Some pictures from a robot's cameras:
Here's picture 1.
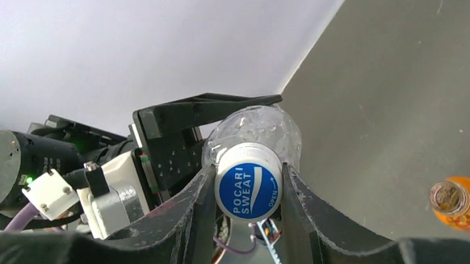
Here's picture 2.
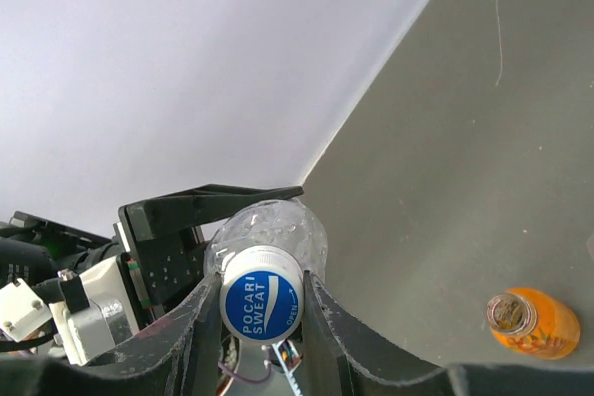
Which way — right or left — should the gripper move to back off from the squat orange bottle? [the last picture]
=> left
